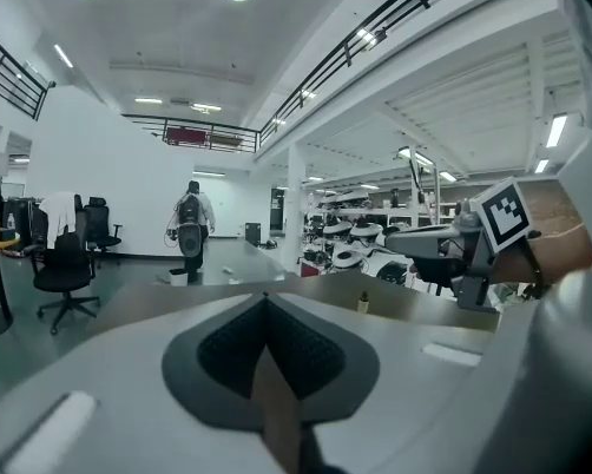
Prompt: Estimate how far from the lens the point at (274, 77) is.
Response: I'd say 3.701 meters.

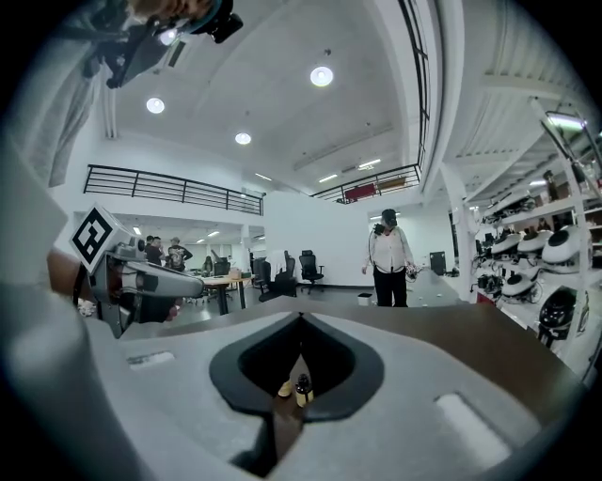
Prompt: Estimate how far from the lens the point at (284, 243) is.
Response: I'd say 4.739 meters.

